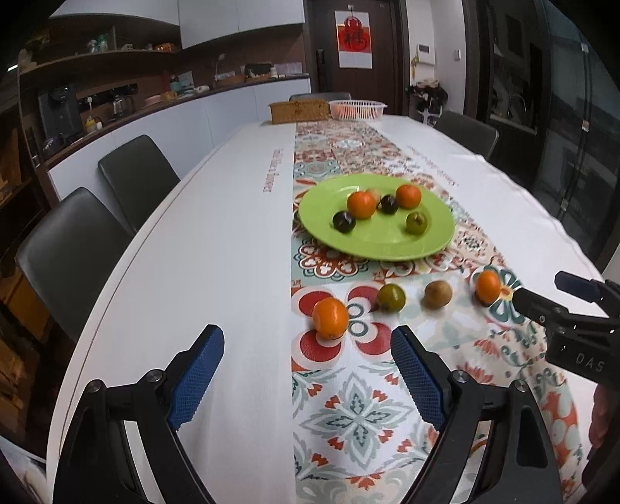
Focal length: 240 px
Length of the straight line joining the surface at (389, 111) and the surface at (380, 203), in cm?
About 242.5 centimetres.

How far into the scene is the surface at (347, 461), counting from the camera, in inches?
About 4.9 inches.

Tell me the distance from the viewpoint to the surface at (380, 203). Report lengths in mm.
About 327 millimetres.

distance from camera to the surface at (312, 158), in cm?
About 53.1 centimetres.

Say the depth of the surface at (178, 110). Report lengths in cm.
About 117.0 centimetres.

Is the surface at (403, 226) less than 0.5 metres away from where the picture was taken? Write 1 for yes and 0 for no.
1

